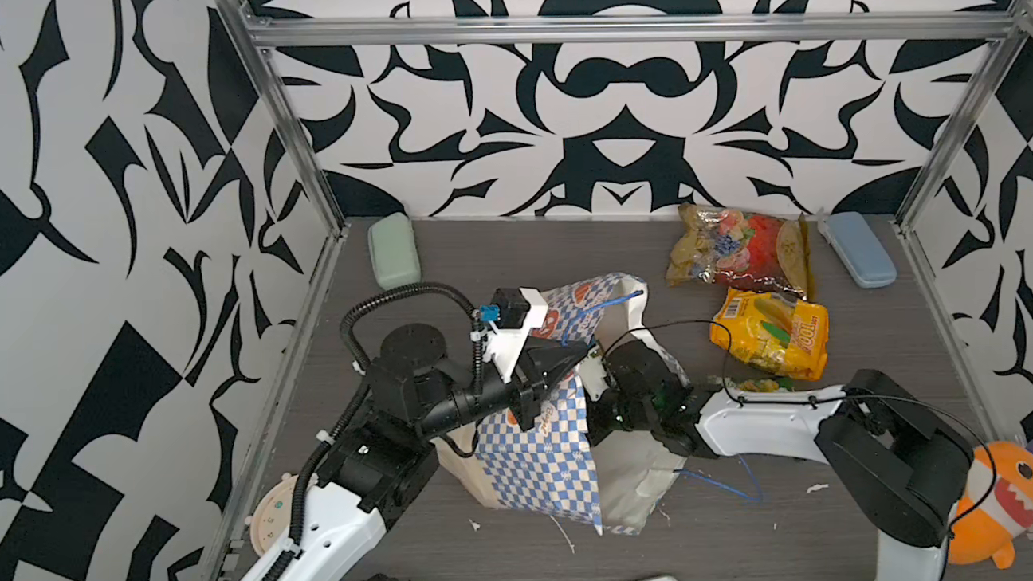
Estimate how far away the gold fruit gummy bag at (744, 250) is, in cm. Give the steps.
True span ~ 25.2 cm
Opposite edges: (675, 243), (812, 257)
Span in the image = sqrt((812 - 675)**2 + (257 - 243)**2) = 138 px
Focal length ~ 600 px
Distance from the camera = focal length * true span / span in the image = 600 * 25.2 / 138 = 109.6 cm
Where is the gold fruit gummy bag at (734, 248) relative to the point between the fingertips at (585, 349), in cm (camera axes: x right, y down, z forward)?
26.6, -13.7, 43.7
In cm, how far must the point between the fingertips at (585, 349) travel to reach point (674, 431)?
14.5
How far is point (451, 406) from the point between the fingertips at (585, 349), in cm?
16.2
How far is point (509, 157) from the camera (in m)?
1.170
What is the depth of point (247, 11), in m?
0.930
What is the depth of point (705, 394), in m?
0.710
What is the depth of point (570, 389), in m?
0.667
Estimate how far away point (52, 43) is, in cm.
63.1
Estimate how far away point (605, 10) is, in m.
0.956
